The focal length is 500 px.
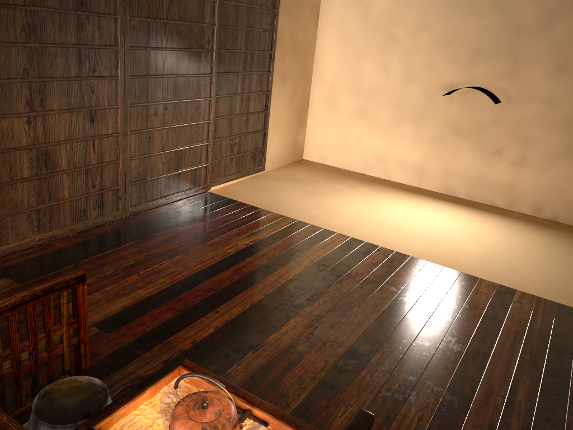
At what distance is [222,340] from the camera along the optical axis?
2.36 m

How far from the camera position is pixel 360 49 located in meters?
5.27

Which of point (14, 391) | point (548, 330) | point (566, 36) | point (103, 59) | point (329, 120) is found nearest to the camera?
point (14, 391)

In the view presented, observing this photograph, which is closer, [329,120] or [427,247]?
[427,247]

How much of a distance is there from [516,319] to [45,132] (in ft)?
9.71

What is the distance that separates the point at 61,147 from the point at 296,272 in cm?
166

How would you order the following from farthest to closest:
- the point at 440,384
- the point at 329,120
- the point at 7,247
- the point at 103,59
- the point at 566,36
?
1. the point at 329,120
2. the point at 566,36
3. the point at 103,59
4. the point at 7,247
5. the point at 440,384

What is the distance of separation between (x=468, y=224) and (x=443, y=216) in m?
0.23

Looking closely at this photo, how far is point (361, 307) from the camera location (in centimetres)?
278

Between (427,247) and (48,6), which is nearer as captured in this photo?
(48,6)

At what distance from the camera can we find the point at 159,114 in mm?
3720

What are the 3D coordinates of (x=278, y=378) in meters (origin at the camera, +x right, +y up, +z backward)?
(-0.03, -0.77, -2.15)

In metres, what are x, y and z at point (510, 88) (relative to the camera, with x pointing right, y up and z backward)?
(2.07, 1.04, -4.60)

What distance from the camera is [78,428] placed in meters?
1.41

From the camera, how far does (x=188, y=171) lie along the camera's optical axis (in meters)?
4.16

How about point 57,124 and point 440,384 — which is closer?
point 440,384

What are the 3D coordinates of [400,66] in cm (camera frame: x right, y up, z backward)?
(117, 138, -509)

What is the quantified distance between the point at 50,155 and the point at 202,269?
45.7 inches

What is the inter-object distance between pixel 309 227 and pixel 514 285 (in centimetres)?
149

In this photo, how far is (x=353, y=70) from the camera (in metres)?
5.37

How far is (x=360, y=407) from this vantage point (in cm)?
203

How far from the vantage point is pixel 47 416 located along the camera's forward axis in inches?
63.4

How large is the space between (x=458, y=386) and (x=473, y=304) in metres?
0.83
